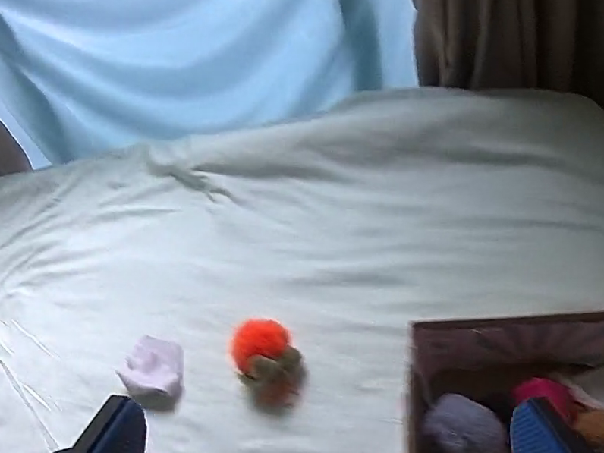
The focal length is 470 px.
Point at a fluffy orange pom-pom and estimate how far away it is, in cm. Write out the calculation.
Location: (257, 338)
Edge pixels: (231, 355), (286, 328)
Span in the image = √((286 − 231)² + (355 − 328)²) = 61 px
True span ≈ 7.2 cm
Depth = focal length × true span / span in the image = 470 × 7.2 / 61 = 55.5 cm
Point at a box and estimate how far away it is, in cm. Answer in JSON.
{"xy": [473, 359], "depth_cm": 48.2}
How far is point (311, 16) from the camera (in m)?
0.915
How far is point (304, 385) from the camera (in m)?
0.547
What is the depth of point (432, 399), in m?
0.486
